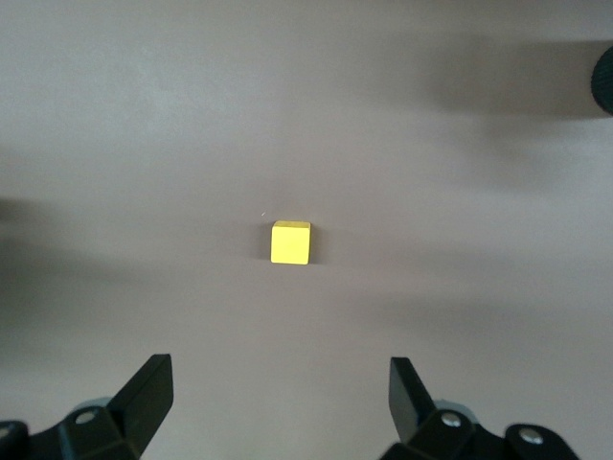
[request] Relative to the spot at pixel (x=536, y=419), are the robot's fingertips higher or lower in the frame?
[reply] In the frame, the robot's fingertips appear higher than the spot at pixel (x=536, y=419).
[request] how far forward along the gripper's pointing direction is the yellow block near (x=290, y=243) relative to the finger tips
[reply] 0.326 m ahead.
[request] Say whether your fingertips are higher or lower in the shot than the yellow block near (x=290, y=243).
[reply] The fingertips are lower in the shot.
